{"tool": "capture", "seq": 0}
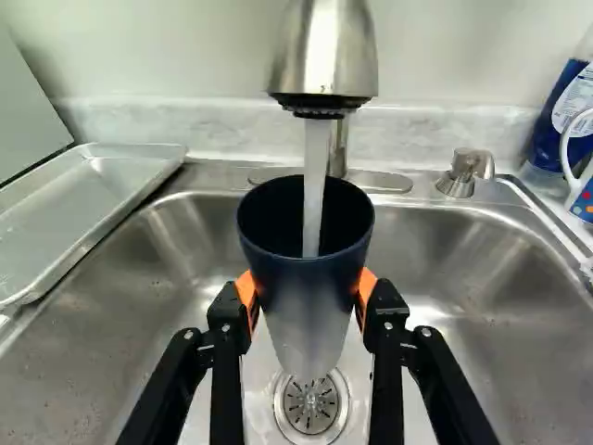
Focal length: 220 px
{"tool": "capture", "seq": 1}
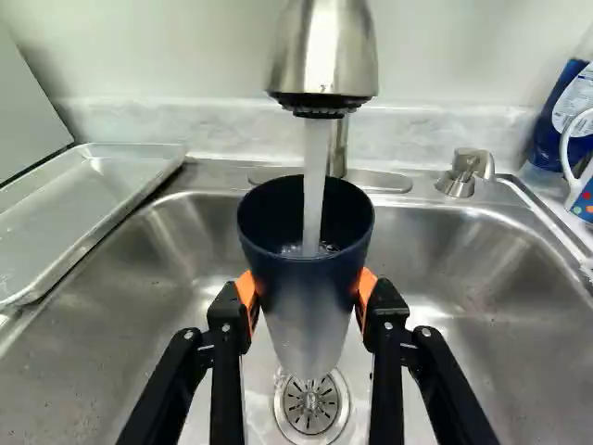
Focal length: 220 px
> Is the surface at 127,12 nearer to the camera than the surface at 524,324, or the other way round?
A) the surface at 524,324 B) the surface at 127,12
A) the surface at 524,324
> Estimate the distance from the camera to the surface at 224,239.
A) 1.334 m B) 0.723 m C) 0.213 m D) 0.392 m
D) 0.392 m
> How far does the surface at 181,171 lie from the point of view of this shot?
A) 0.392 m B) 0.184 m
A) 0.392 m
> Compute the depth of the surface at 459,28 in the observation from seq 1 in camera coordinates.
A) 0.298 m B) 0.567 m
A) 0.298 m
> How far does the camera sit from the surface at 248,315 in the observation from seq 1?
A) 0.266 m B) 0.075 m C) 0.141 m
C) 0.141 m
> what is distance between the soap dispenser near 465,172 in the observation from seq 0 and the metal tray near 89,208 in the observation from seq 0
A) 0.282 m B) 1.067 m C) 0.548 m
C) 0.548 m
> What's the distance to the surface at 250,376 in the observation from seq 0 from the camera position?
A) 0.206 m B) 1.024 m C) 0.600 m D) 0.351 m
D) 0.351 m
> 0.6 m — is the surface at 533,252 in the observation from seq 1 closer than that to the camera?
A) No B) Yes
B) Yes
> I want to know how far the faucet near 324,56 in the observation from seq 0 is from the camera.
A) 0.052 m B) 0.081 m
B) 0.081 m
